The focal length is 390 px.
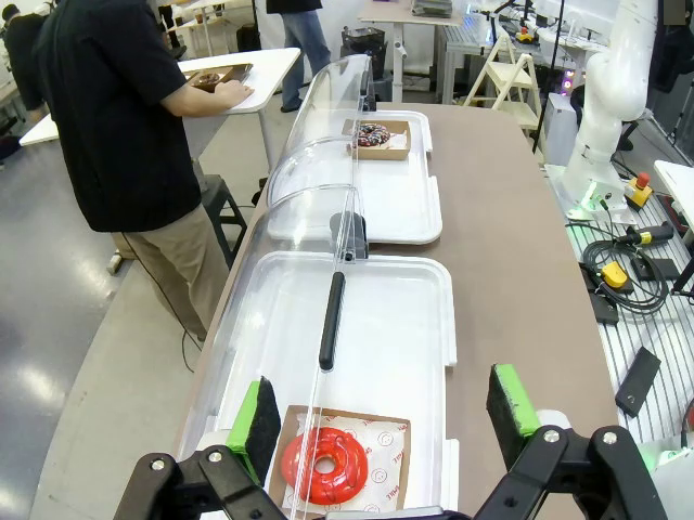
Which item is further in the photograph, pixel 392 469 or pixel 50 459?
pixel 50 459

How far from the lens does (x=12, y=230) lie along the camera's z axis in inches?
84.84

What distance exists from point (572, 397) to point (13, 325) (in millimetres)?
2445

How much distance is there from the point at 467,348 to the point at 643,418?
0.416m

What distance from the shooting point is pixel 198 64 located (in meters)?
1.418

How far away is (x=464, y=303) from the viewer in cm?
56.7

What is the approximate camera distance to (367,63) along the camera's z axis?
725mm

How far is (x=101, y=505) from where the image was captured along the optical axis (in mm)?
1062

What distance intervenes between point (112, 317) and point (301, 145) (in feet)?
5.035

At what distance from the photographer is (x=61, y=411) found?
130.8 centimetres

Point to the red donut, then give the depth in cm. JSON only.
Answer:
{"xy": [326, 471], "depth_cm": 39.5}

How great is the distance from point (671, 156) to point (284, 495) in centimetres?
358.3

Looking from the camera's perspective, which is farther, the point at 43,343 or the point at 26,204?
the point at 26,204

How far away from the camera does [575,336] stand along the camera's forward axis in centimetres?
51.5

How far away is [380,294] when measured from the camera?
57.9cm

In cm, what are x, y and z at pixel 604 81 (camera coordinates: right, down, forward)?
(57.6, -40.9, 67.4)

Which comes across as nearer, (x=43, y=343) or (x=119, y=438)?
(x=119, y=438)

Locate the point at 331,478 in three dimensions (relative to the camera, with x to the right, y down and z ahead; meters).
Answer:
(-0.016, 0.230, 0.383)
